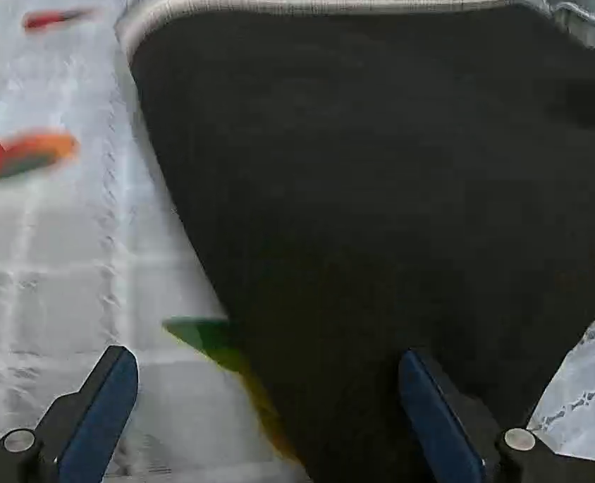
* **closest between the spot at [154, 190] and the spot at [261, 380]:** The spot at [261, 380].
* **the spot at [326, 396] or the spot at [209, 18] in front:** The spot at [326, 396].
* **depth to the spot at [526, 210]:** 16 centimeters.
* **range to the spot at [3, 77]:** 23 centimeters.
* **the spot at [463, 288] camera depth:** 13 centimeters.
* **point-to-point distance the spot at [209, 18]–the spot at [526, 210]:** 19 centimeters.
